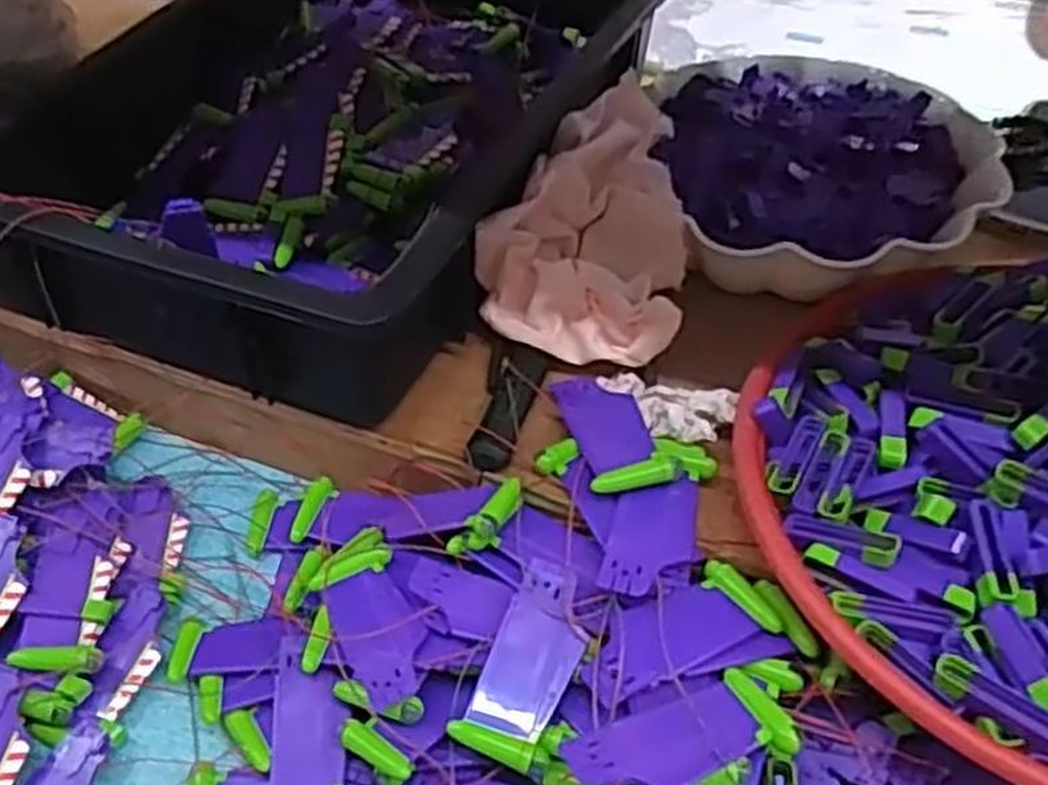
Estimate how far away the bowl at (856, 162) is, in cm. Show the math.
Endpoints: (670, 178), (1011, 178)
Real size ≈ 20.3 cm
Size in the image = 1011 - 670 = 341 px
Focal length ≈ 950 px
Distance = focal length * real size / size in the image = 950 * 20.3 / 341 = 56.6 cm
